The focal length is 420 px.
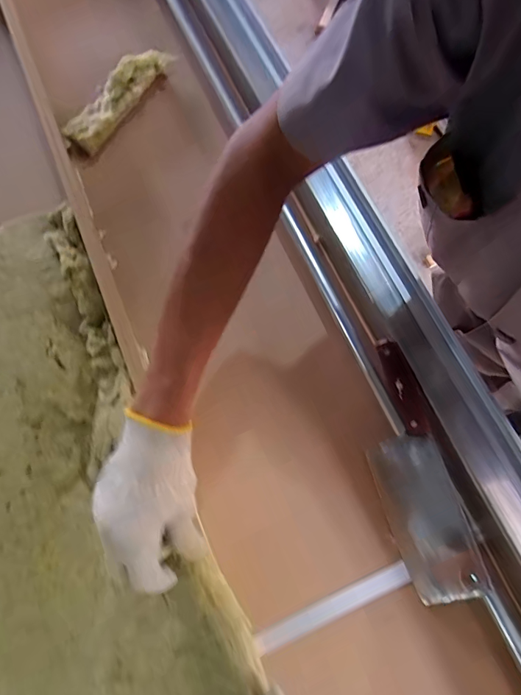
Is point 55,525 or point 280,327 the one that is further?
point 280,327

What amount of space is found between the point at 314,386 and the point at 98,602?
0.351m

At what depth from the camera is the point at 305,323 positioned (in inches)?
22.40

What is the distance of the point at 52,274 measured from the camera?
0.568m

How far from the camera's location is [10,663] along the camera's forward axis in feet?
1.388

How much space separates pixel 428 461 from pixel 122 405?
1.251 ft

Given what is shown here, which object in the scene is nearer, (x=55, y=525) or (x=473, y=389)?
(x=55, y=525)

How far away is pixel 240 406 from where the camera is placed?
54.9cm

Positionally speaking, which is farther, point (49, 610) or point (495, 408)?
point (495, 408)

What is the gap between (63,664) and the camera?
414 mm

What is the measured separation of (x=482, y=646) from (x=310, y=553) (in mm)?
256

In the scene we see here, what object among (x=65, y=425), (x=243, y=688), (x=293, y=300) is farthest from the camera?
(x=293, y=300)

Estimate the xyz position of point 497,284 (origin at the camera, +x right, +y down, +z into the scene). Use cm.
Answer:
(17.7, -4.7, 31.1)

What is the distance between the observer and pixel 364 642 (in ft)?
1.879

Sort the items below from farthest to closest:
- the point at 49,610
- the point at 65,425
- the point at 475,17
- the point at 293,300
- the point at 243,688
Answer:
the point at 293,300, the point at 65,425, the point at 49,610, the point at 243,688, the point at 475,17

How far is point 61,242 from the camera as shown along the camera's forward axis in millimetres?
577

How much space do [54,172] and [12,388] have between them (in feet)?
2.623

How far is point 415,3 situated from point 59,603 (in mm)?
588

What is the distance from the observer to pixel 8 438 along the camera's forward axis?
19.50 inches

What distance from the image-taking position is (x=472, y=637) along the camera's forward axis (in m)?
0.548

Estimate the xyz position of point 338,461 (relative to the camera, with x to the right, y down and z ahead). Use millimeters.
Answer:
(104, 152, 555)

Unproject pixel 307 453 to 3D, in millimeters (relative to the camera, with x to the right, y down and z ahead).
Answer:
(63, 141, 556)

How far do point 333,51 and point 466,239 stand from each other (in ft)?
0.526
